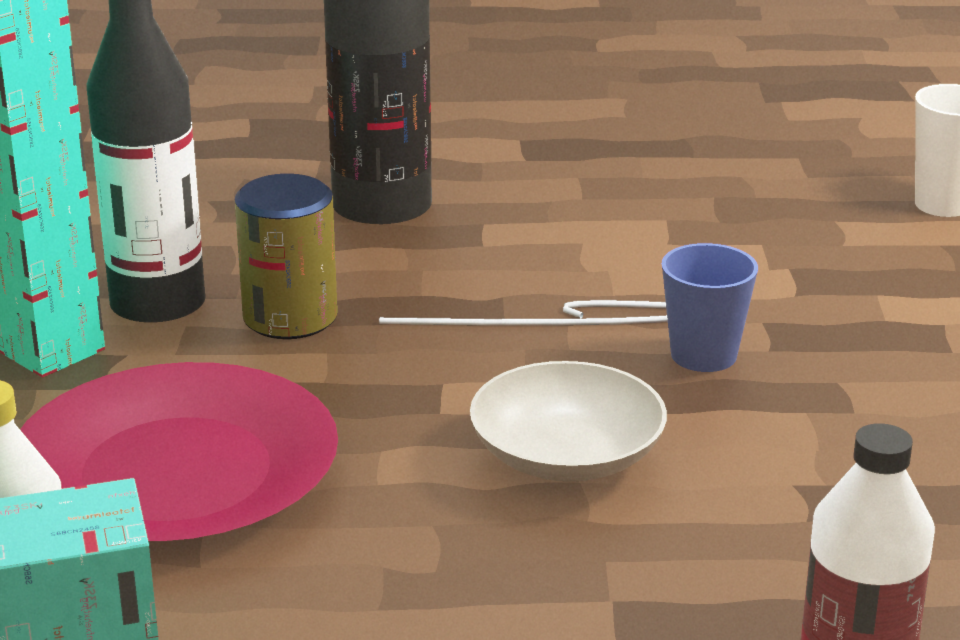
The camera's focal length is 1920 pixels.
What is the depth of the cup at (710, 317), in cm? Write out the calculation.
True size ~ 9.7 cm
Edges: (710, 244), (710, 371)
Apparent size = 371 - 244 = 127 px
Depth = focal length * true size / apparent size = 1920 * 9.7 / 127 = 146.6 cm
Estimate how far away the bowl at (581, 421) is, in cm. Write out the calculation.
True size ~ 13.3 cm
Edges: (472, 421), (665, 421)
Apparent size = 665 - 472 = 193 px
Depth = focal length * true size / apparent size = 1920 * 13.3 / 193 = 132.3 cm
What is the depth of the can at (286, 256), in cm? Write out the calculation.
True size ~ 12.6 cm
Edges: (282, 174), (290, 338)
Apparent size = sqrt((290 - 282)**2 + (338 - 174)**2) = 164 px
Depth = focal length * true size / apparent size = 1920 * 12.6 / 164 = 147.5 cm
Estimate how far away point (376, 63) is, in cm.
157.8
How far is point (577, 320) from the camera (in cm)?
149.3
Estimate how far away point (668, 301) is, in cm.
142.1
